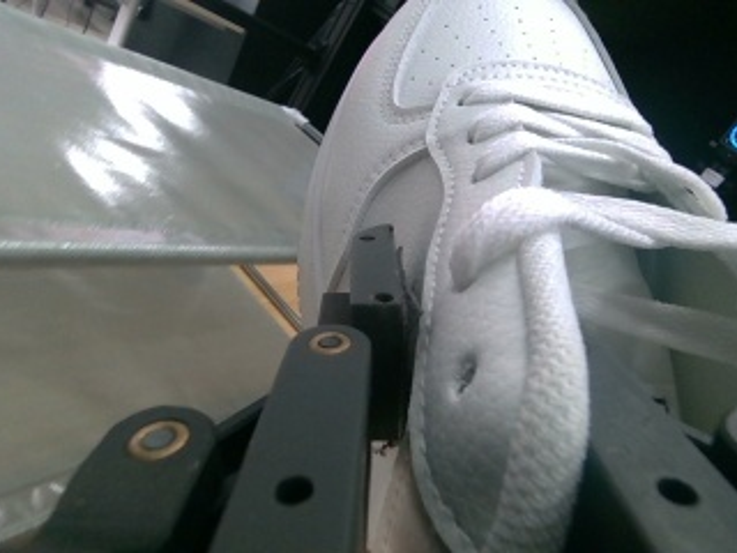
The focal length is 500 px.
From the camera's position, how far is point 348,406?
6.3cm

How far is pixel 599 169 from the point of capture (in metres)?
0.102

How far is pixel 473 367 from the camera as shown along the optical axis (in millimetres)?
74

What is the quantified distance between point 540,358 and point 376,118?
92 mm

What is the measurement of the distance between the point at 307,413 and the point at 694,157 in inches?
52.29

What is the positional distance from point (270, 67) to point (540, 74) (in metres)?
1.702

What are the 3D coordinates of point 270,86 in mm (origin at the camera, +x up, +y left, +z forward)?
(639, 327, 1690)

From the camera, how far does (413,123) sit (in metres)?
0.124

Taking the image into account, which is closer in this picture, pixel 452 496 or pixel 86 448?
pixel 452 496

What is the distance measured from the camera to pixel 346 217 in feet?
0.440

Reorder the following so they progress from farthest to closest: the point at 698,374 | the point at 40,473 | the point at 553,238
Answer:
the point at 40,473 > the point at 698,374 > the point at 553,238

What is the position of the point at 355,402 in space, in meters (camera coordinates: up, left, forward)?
(-0.016, 0.002, 0.064)

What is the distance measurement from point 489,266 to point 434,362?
0.018 m

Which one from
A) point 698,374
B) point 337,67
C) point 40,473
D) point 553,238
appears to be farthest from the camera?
point 337,67

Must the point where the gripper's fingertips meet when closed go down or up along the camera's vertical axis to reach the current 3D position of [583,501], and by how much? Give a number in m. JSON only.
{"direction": "down", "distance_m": 0.031}

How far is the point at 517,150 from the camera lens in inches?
3.88

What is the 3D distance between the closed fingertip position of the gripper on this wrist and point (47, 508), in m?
0.303

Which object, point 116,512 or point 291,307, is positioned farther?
point 291,307

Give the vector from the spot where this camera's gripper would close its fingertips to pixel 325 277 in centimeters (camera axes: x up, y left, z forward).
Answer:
(-0.5, 2.0, 3.2)

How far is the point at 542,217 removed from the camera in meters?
0.080

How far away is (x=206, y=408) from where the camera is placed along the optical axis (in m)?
0.419

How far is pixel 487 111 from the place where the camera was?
111mm

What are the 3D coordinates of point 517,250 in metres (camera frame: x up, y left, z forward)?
(0.004, -0.024, 0.080)

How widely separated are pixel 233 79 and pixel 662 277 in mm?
1843

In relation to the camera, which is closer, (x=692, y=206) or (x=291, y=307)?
(x=692, y=206)

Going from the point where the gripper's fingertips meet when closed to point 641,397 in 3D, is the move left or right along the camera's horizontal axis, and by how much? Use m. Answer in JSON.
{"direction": "right", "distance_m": 0.027}
